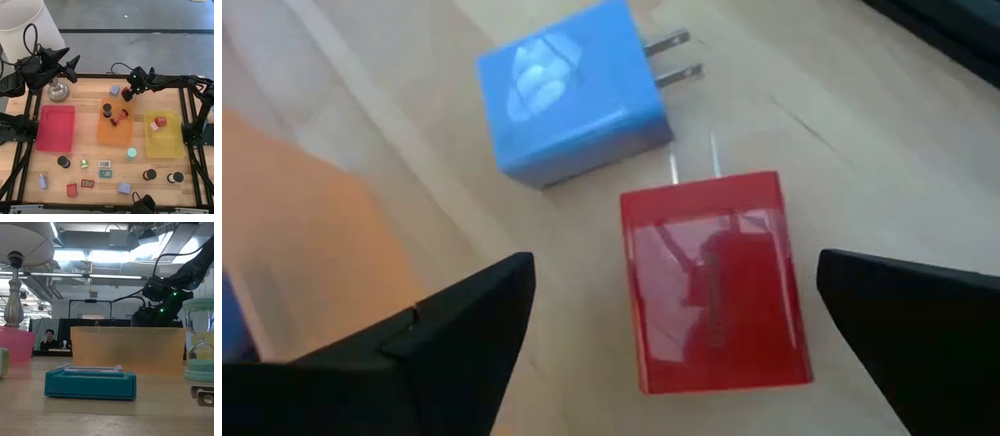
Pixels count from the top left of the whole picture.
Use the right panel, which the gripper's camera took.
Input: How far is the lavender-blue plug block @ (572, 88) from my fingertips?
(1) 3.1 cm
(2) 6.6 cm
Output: (2) 6.6 cm
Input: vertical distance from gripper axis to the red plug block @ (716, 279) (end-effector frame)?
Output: down: 0.4 cm
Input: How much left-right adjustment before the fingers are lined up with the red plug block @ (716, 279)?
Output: right: 1.0 cm
